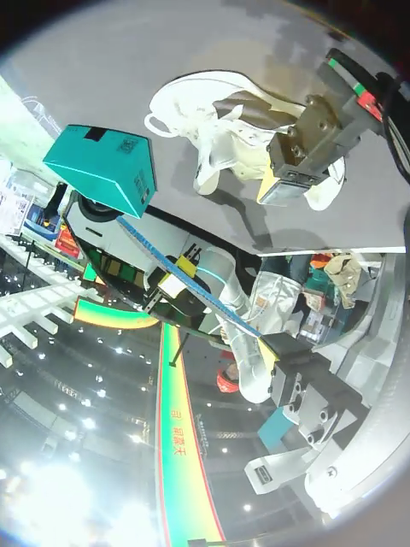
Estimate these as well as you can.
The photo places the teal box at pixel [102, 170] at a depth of thirty-three centimetres.
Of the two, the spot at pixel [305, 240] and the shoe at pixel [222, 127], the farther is the spot at pixel [305, 240].
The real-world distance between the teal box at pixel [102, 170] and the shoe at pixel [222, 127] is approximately thirty-one centimetres.
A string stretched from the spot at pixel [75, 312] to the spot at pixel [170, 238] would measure five hundred sixty-two centimetres.
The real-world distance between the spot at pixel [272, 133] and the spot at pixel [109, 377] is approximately six hundred forty-six centimetres.
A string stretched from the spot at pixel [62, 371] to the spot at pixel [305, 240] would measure six hundred forty centimetres.
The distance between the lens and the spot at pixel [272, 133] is thirteen centimetres.
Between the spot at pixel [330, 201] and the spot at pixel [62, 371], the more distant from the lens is the spot at pixel [62, 371].
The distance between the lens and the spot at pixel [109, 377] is four hundred sixty-four centimetres.
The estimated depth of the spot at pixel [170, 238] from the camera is two hundred sixty-three centimetres.
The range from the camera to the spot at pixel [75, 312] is five hundred sixty-eight centimetres.
